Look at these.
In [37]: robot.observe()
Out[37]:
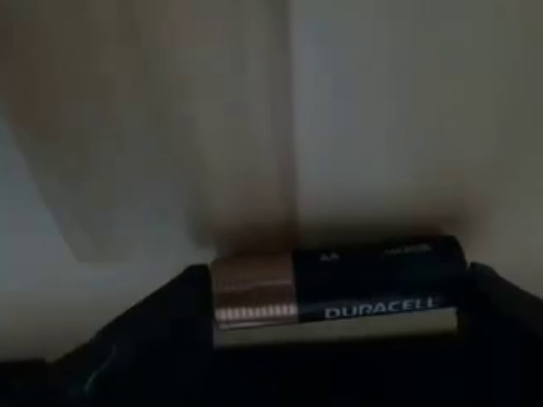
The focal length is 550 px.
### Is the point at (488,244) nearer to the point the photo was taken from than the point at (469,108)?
no

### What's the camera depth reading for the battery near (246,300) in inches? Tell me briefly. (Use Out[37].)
Depth: 3.9 in.

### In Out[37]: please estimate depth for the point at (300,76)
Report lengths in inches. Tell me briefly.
It's about 3.1 in away.

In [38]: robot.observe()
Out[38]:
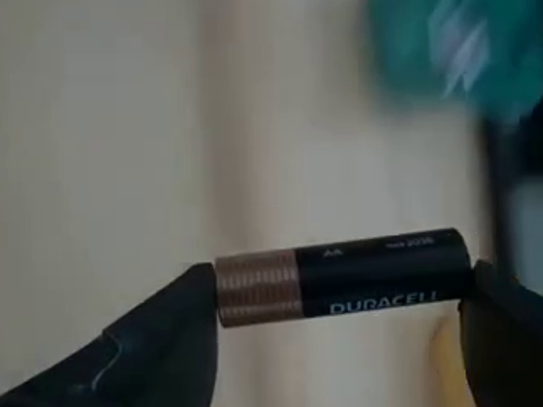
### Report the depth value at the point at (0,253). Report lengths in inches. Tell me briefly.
The depth is 8.3 in.

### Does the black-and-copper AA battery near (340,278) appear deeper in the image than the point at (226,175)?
no

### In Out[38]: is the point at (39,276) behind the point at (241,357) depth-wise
no

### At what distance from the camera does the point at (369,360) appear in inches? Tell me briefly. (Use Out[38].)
Roughly 13.6 in from the viewpoint.

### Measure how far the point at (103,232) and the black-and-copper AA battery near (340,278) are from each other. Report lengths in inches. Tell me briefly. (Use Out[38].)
Roughly 6.5 in in a straight line.

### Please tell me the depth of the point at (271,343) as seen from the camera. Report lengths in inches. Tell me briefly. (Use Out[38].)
About 11.6 in from the camera.

